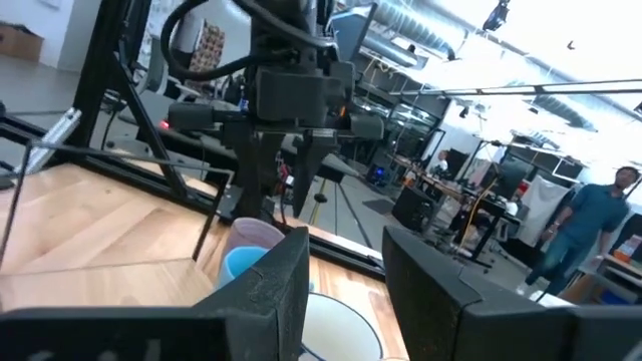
<question>Looking at this photo, what's the depth of the point at x=253, y=282 in millimetres? Say it as you would aloud.</question>
<answer>Sixty-six millimetres.</answer>
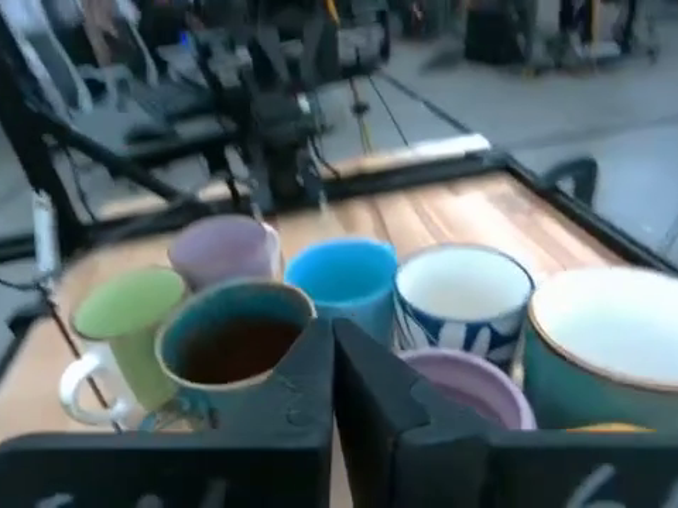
<question>Looking at this photo, what's the depth of the point at x=513, y=249 in millimetres? Say it as you would aloud.</question>
<answer>Six hundred twenty millimetres.</answer>
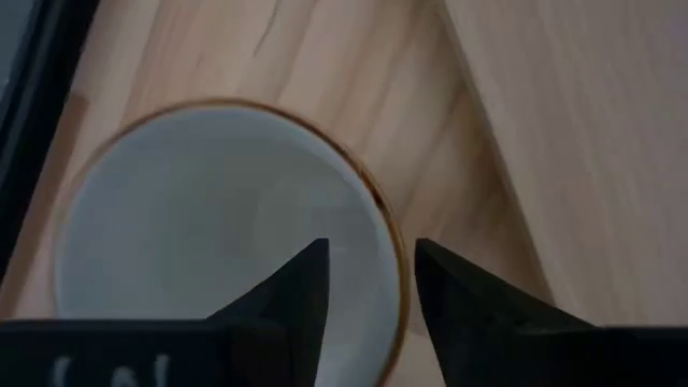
<question>Looking at this photo, what's the depth of the point at x=309, y=188 in millimetres? Say it as you would aloud.</question>
<answer>One hundred sixty-five millimetres.</answer>
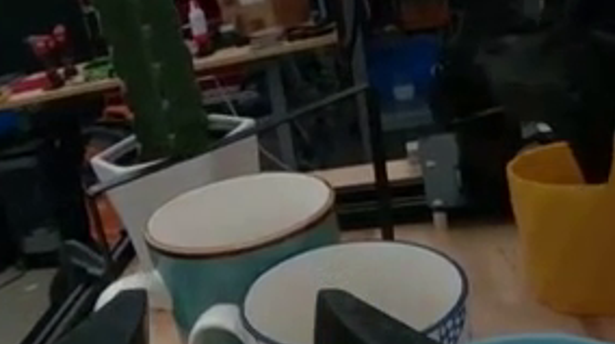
<question>Looking at this photo, what's the depth of the point at x=66, y=182 in millimetres? Say it as you would aloud.</question>
<answer>Two thousand six hundred sixty-nine millimetres.</answer>
